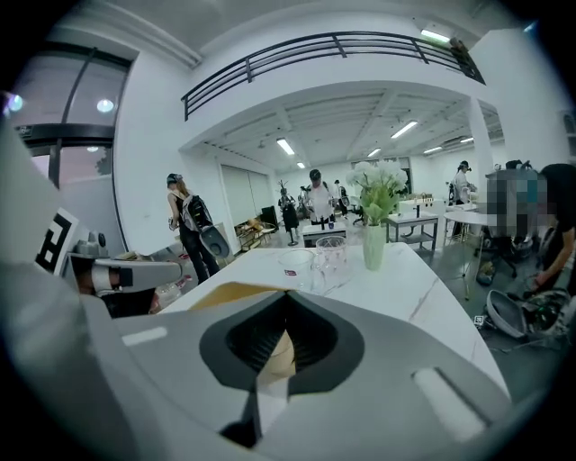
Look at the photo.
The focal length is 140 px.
Looking at this photo, what's the depth of the spot at <262, 230>? -> 3.95 m
Which is further off, the spot at <270, 127> or the spot at <274, 244>? -> the spot at <274, 244>
what's the real distance the spot at <236, 237> to the spot at <270, 127> -> 2.77 m
distance from camera to the spot at <236, 237>? -> 3.45 m
Tell me how far into the scene the spot at <256, 144> sits, measured from the camera. -> 3.30 m
The spot at <293, 237> — depth? -> 3.98 m
Work out how far the spot at <247, 225> is from the camera's viewpoint. -> 3.89 m
